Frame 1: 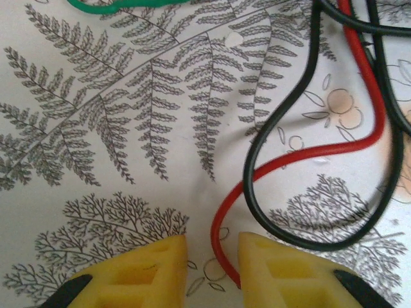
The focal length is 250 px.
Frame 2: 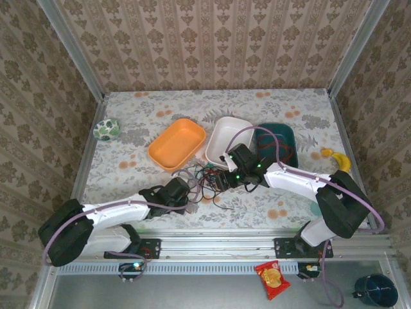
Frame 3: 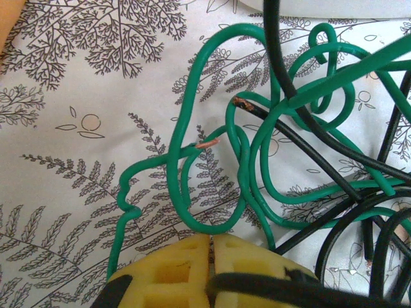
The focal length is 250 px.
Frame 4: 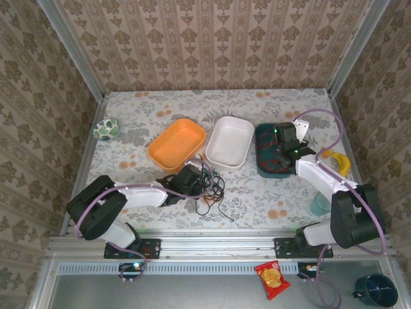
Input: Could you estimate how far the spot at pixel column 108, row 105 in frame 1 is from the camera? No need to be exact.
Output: About 4 in.
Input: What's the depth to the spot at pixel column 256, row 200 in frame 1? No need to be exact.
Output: About 4 in.
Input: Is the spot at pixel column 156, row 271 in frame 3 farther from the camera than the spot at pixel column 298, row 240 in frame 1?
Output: No.
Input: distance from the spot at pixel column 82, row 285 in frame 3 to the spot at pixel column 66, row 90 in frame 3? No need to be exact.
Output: About 3 in.
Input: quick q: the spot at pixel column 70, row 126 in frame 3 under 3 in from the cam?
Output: No.
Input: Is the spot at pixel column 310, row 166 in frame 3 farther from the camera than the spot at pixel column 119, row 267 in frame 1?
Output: Yes.
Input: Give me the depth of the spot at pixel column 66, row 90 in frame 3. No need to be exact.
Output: About 4 in.
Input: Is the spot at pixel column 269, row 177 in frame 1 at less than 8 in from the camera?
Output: Yes.
